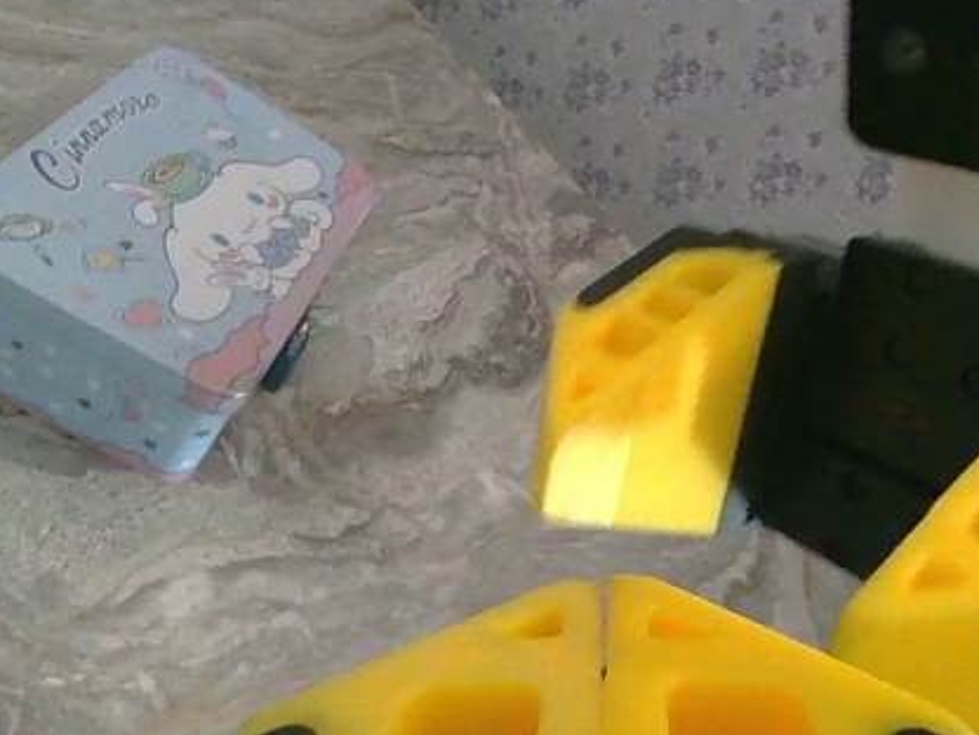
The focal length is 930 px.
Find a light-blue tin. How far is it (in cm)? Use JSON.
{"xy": [140, 262], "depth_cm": 36.6}
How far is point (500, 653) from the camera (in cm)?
7.4
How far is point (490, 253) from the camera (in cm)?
62.9
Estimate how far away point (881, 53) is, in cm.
14.8
